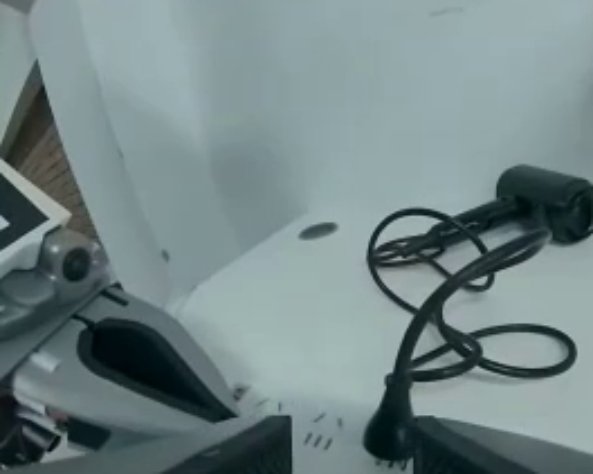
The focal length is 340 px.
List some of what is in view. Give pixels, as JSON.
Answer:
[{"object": "plug", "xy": [389, 436]}]

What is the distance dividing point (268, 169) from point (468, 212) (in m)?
0.432

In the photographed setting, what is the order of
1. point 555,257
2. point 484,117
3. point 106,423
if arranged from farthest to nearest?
point 484,117 → point 555,257 → point 106,423

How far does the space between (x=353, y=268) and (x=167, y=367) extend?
0.280 m

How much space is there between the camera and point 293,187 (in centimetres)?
67.5

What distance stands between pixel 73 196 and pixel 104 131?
126.5 centimetres

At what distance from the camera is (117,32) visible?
2.122 ft

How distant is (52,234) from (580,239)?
0.458 m

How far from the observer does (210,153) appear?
792mm

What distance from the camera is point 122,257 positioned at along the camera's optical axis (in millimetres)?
962

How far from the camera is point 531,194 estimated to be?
325mm

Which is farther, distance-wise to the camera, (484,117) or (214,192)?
(214,192)

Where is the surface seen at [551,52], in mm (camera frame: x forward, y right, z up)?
(321, 306, 237)

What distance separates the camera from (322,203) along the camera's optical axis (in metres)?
0.644

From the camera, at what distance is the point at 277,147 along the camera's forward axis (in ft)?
2.163

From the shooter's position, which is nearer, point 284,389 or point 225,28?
point 284,389

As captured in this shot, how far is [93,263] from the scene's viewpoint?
0.577 feet

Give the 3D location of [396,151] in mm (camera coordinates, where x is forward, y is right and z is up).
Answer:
(511, 154, 136)
